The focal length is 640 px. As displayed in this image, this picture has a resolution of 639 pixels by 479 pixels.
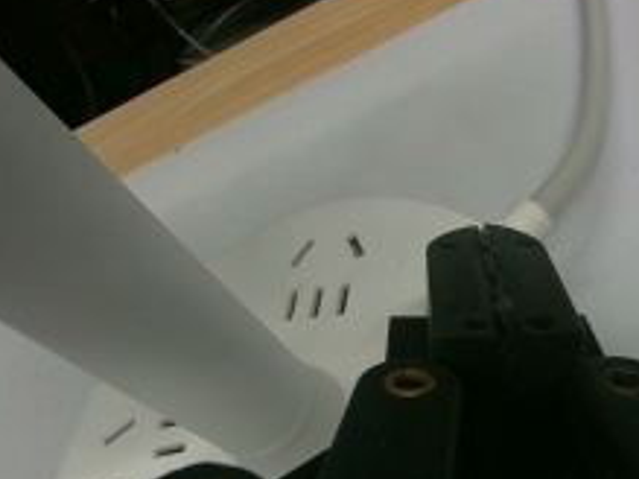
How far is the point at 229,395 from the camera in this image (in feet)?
0.337

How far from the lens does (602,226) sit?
0.501 ft

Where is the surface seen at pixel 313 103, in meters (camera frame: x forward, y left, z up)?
(0.244, 0.001, 0.051)

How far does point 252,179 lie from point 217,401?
0.453 feet

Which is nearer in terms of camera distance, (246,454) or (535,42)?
(246,454)

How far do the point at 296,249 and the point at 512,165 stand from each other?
70 millimetres

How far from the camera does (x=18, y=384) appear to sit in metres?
0.226

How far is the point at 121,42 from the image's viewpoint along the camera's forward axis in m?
1.649

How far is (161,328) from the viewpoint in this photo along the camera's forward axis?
0.090m

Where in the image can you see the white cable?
(587,86)

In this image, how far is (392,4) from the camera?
29.6 centimetres

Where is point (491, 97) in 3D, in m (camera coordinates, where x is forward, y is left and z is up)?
(0.201, -0.056, 0.046)

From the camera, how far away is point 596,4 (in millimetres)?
201

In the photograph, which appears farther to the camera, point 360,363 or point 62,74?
point 62,74

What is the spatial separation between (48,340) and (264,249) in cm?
7.7

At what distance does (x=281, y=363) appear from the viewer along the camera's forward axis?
11.0 cm

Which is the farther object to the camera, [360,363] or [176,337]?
[360,363]

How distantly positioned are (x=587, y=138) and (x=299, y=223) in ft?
0.271
